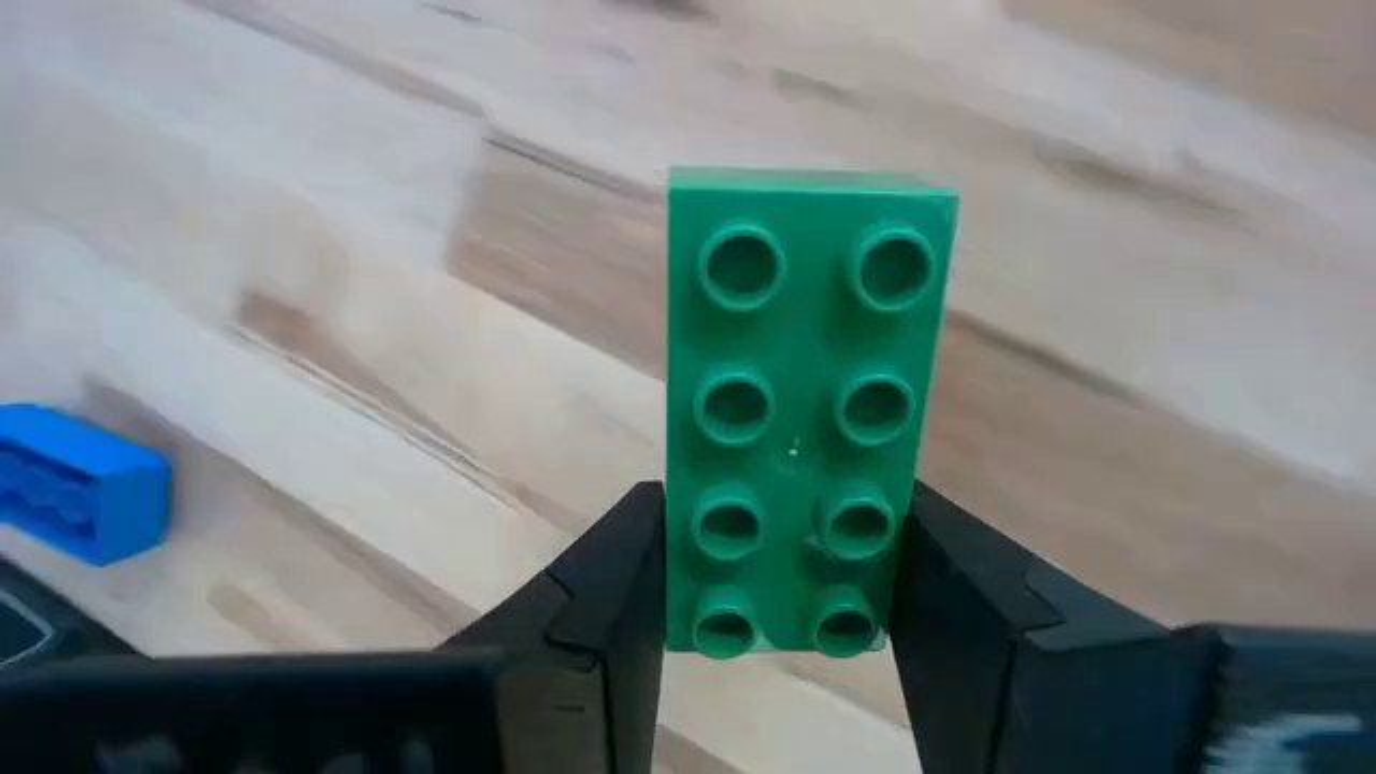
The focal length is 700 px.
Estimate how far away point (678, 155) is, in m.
0.158
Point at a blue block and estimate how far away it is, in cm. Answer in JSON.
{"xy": [82, 480], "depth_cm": 21.0}
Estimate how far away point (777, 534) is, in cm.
9.2
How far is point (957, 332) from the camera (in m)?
0.147
